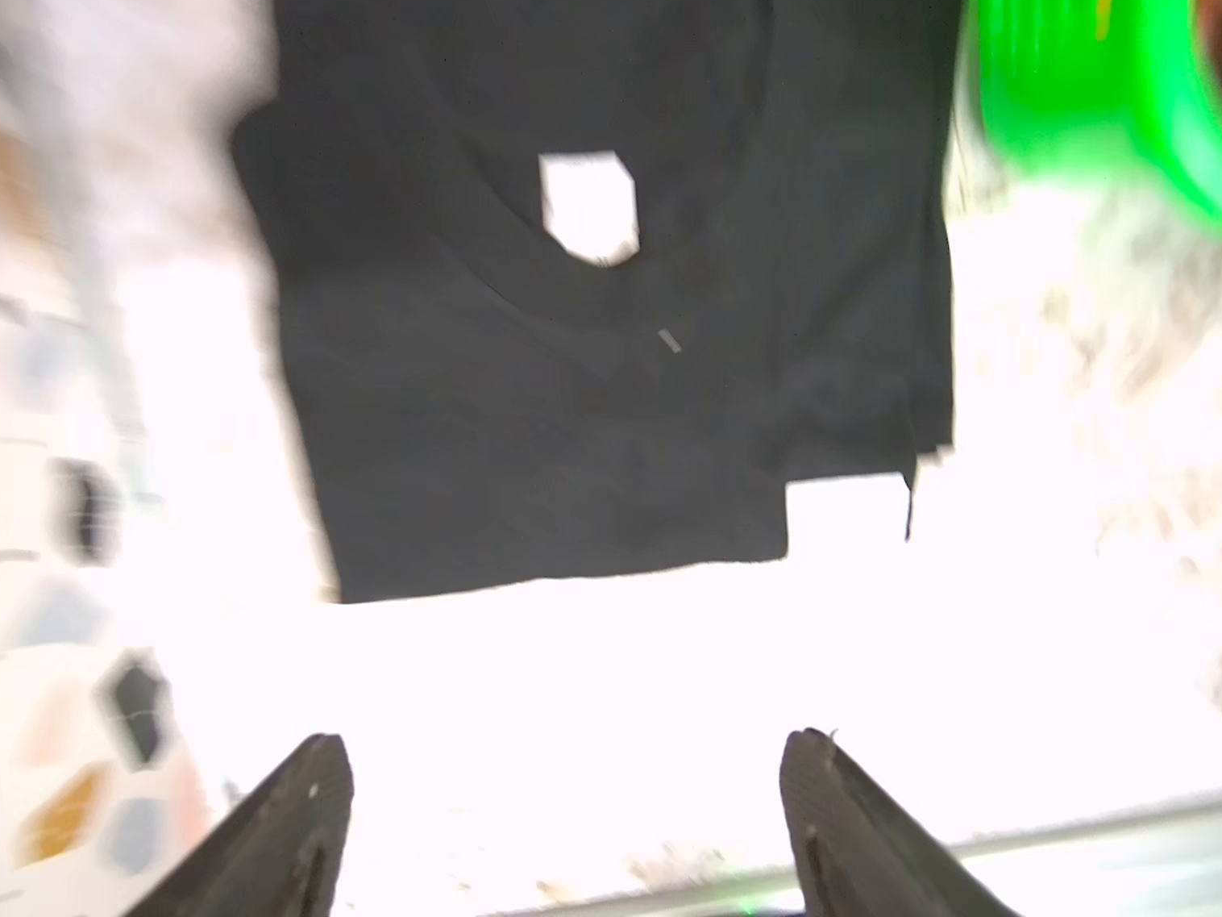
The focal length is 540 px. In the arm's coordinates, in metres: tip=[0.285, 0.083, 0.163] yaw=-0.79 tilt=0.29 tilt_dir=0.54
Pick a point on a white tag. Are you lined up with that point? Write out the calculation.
White tag: pixel (589, 185)
Going straight down, the gripper lands at: (550, 498)
Gap right in the image: about 0.017 m
Gap up in the image: about 0.124 m
Image right, in the arm's axes = (cos(yaw), sin(yaw)) = (cos(-0.79), sin(-0.79)) = (0.704, -0.710)
Image up, in the arm's axes = (-sin(yaw), cos(yaw)) = (0.710, 0.704)
Move = gap right * image right + gap up * image up = 0.017 * (0.704, -0.710) + 0.124 * (0.710, 0.704) = (0.100, 0.075) m
New position = tip + move = (0.285, 0.083) + (0.100, 0.075) = (0.385, 0.158) m
Distance to move = sqrt(0.100^2 + 0.075^2) = 0.125 m
Lined up (within 0.02 m)? 0.125 >= 0.02, so no
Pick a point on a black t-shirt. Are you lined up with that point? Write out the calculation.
Black t-shirt: pixel (557, 418)
Going straight down, the gripper lands at: (550, 498)
Gap right in the image: about 0.003 m
Gap up in the image: about 0.035 m
Image right, in the arm's axes = (cos(yaw), sin(yaw)) = (cos(-0.79), sin(-0.79)) = (0.704, -0.710)
Image up, in the arm's axes = (-sin(yaw), cos(yaw)) = (0.710, 0.704)
Move = gap right * image right + gap up * image up = 0.003 * (0.704, -0.710) + 0.035 * (0.710, 0.704) = (0.027, 0.023) m
New position = tip + move = (0.285, 0.083) + (0.027, 0.023) = (0.312, 0.106) m
Distance to move = sqrt(0.027^2 + 0.023^2) = 0.035 m
Lined up (within 0.02 m)? 0.035 >= 0.02, so no
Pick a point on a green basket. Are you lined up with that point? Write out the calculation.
Green basket: pixel (1099, 95)
Going straight down, the gripper lands at: (550, 498)
Gap right in the image: about 0.163 m
Gap up in the image: about 0.132 m
Image right, in the arm's axes = (cos(yaw), sin(yaw)) = (cos(-0.79), sin(-0.79)) = (0.704, -0.710)
Image up, in the arm's axes = (-sin(yaw), cos(yaw)) = (0.710, 0.704)
Move = gap right * image right + gap up * image up = 0.163 * (0.704, -0.710) + 0.132 * (0.710, 0.704) = (0.208, -0.023) m
New position = tip + move = (0.285, 0.083) + (0.208, -0.023) = (0.493, 0.060) m
Distance to move = sqrt(0.208^2 + (-0.023)^2) = 0.209 m
Lined up (within 0.02 m)? 0.209 >= 0.02, so no
